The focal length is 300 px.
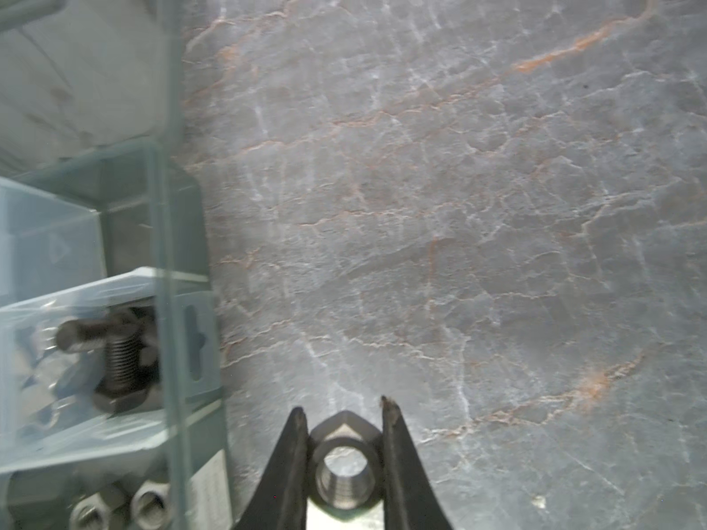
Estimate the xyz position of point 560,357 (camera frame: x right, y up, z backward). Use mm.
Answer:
(104, -44, -156)

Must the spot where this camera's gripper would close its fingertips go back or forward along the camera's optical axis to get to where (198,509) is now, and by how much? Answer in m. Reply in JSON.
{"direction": "forward", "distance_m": 0.032}

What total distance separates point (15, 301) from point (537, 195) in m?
0.264

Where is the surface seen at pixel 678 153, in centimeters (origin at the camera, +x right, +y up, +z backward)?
(17.0, 5.5, -16.1)

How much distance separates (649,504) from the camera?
14.5 cm

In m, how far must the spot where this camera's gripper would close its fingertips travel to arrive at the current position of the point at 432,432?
0.085

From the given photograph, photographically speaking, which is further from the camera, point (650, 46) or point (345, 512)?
point (650, 46)

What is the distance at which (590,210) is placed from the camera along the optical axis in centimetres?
16.2

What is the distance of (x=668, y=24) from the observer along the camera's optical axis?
16.9 centimetres

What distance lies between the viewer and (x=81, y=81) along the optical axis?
8.28 inches

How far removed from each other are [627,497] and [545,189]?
0.143 metres

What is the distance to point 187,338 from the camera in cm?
13.2

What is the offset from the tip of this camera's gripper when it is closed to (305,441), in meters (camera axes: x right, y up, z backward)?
(-0.009, 0.004, 0.016)

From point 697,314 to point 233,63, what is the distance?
29.5 centimetres

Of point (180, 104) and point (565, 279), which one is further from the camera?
point (180, 104)

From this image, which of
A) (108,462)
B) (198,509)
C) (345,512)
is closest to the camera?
(345,512)

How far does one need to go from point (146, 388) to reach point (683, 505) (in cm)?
26.6

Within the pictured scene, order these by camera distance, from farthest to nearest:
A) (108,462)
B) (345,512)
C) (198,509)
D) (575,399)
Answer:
(108,462)
(575,399)
(198,509)
(345,512)

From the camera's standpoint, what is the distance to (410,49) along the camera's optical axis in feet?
0.607

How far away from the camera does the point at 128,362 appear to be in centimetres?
15.4

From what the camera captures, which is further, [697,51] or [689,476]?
[697,51]

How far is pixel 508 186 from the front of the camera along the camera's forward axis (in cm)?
16.9

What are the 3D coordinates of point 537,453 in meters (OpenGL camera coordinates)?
(0.090, -0.087, -0.153)

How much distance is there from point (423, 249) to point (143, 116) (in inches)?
8.15

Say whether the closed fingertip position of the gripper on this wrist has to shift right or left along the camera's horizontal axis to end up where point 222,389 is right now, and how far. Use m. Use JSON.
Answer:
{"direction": "left", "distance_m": 0.070}

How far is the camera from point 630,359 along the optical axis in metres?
0.153

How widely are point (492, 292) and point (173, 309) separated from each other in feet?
0.517
